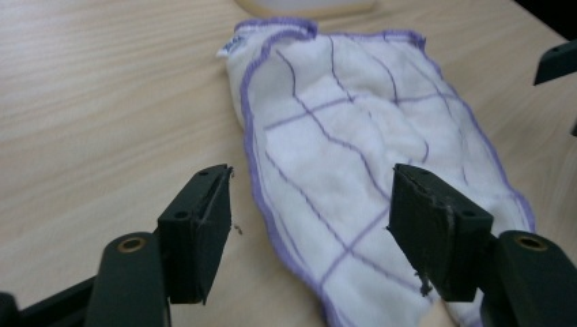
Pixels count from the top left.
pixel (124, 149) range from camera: 15.3 cm
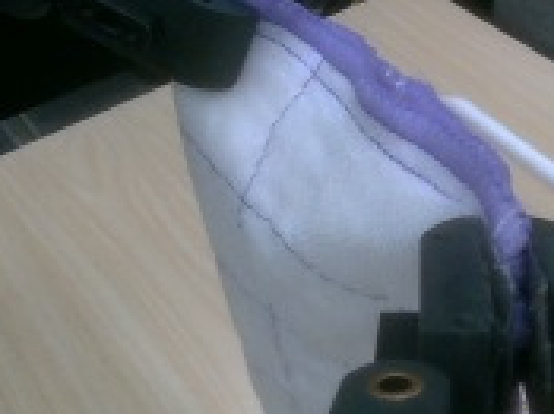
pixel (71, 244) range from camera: 48.4 cm
